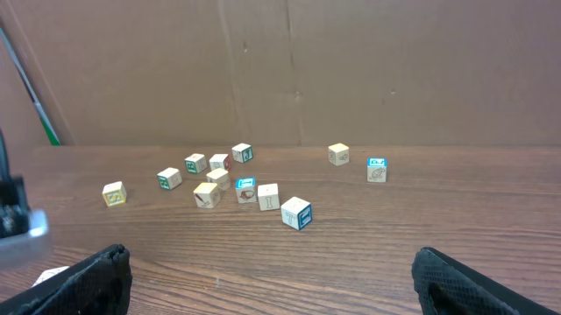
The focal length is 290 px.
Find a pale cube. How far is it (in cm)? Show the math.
Location: (207, 192)
Edge pixels: (194, 195), (220, 195)
Size in pixels = 220 - 194 = 26 px
Physical size ≈ 4.2 cm
Distance from the camera = focal length × physical size / size in pixels = 290 × 4.2 / 26 = 46.8 cm
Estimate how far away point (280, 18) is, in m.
0.55
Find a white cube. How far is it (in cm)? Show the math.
Location: (267, 191)
Edge pixels: (267, 185), (270, 209)
Size in pixels = √((270 - 267)² + (209 - 185)²) = 24 px
Physical size ≈ 3.8 cm
Distance from the camera = focal length × physical size / size in pixels = 290 × 3.8 / 24 = 45.9 cm
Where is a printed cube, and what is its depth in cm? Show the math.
Location: (296, 206)
Edge pixels: (282, 205), (311, 220)
Size in pixels = √((311 - 282)² + (220 - 205)²) = 33 px
Physical size ≈ 4.6 cm
Distance from the camera = focal length × physical size / size in pixels = 290 × 4.6 / 33 = 40.4 cm
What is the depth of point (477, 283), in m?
0.07
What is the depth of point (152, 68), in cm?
69.3
